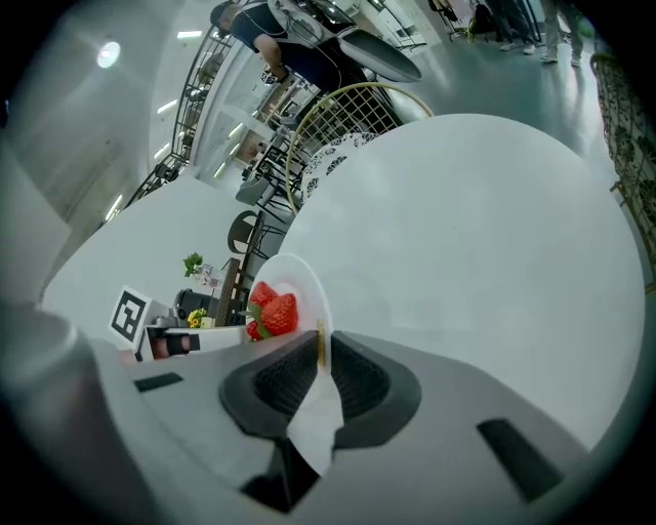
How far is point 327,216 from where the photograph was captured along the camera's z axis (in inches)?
10.30

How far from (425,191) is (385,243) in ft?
0.25

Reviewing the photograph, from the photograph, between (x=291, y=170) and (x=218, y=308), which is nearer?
(x=218, y=308)

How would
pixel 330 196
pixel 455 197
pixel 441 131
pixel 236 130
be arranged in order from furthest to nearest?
pixel 236 130 → pixel 330 196 → pixel 441 131 → pixel 455 197

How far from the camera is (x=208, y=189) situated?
8.657 feet

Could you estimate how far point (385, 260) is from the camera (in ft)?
0.52

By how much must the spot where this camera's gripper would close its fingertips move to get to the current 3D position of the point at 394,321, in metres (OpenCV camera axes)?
(0.068, 0.005, 0.023)

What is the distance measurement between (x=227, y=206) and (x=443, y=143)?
3.57 metres

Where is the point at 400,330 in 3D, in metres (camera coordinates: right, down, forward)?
(0.065, 0.064, 0.123)

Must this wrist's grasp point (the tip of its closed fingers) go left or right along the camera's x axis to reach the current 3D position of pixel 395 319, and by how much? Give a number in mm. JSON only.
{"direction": "right", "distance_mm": 69}

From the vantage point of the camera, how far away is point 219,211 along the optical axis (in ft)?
8.78

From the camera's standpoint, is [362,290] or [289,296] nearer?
[289,296]

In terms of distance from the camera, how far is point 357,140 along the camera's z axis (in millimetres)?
462

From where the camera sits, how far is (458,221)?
114 millimetres

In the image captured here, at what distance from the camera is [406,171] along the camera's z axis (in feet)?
0.57

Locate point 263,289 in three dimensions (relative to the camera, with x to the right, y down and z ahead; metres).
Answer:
(-0.066, 0.033, 0.152)

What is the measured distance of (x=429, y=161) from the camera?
15.1cm

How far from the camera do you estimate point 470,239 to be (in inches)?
4.06

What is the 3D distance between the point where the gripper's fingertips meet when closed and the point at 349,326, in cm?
6.7

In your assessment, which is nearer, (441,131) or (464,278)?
(464,278)

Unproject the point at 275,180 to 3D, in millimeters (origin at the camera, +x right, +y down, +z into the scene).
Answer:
(-661, -978, 1791)

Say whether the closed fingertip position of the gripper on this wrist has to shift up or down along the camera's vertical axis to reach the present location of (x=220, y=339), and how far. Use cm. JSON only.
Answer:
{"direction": "down", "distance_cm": 4.2}

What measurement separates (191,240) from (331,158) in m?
2.99

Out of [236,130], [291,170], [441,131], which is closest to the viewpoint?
[441,131]

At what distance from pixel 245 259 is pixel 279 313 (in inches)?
122.62

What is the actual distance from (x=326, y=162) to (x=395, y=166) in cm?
42.0

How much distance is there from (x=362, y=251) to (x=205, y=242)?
318.1cm
